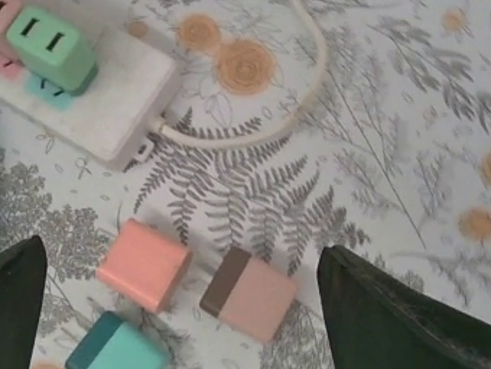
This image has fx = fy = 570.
For a narrow frame that holds only half the photo, left or right, which half should go in so the white power strip at pixel (103,120) is included?

left

Does the pink square plug at pixel (145,265) lie within pixel columns width / 2 to width?

no

